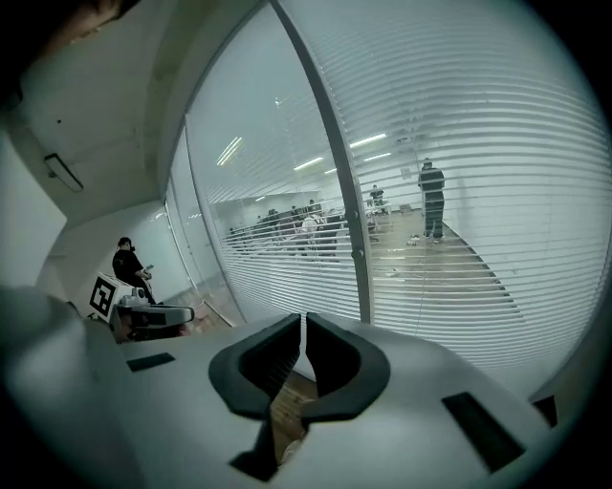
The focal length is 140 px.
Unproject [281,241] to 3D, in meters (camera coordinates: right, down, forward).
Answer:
(-0.106, -0.005, 0.620)

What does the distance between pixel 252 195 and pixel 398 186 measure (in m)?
0.585

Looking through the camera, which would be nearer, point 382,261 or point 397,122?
point 397,122

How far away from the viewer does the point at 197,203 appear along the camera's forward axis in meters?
1.106

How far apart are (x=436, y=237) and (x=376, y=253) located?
0.170 m

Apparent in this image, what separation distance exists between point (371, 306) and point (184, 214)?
2253mm

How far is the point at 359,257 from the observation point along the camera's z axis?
43.0cm

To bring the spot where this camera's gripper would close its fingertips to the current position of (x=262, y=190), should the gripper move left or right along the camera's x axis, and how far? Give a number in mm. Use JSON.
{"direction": "left", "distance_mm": 182}

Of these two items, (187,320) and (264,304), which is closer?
(187,320)

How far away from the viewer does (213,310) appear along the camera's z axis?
2.315m

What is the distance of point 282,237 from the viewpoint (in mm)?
608

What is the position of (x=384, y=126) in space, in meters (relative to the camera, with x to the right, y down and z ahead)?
(0.197, -0.290, 0.277)

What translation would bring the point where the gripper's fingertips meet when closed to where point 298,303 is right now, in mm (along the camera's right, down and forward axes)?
(-29, 252, 581)

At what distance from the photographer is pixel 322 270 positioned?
541 millimetres

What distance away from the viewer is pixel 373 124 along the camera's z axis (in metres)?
0.290

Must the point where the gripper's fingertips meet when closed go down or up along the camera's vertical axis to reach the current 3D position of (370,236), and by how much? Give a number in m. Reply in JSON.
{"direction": "up", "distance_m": 0.070}

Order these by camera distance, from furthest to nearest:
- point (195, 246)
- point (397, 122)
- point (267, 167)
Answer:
point (195, 246)
point (267, 167)
point (397, 122)

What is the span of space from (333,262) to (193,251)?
6.936ft

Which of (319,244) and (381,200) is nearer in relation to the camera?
(381,200)

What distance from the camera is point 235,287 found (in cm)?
113.9

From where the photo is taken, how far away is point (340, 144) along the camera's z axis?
1.154 feet

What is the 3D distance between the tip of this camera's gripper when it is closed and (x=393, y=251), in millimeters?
366

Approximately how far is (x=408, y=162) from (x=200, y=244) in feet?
5.976

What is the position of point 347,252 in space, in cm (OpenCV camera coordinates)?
(13.4, 3.3, 45.6)

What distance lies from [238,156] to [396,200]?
2.334 feet

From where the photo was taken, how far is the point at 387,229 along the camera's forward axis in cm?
36.2

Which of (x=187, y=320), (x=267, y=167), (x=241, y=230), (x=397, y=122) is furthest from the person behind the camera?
(x=241, y=230)
